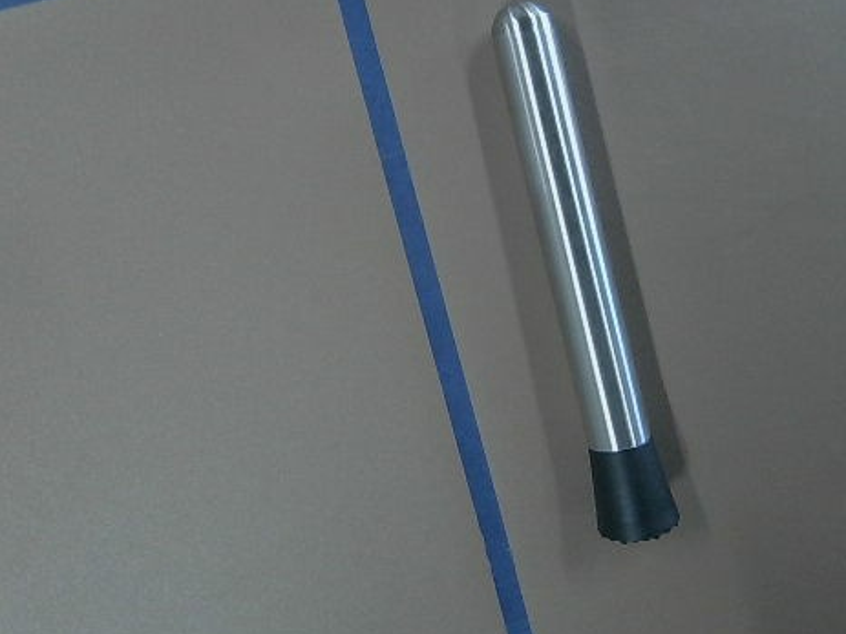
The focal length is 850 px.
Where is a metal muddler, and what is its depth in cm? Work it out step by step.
Position in the image: (634, 501)
Edges: (527, 3), (642, 539)
Size in pixels = sqrt((642 - 527)^2 + (539 - 3)^2) = 548 px
Physical size: about 20.6 cm
Depth = focal length * physical size / size in pixels = 850 * 20.6 / 548 = 32.0 cm
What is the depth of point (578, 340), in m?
0.325
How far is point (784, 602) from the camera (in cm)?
35.6
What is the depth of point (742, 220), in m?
0.344
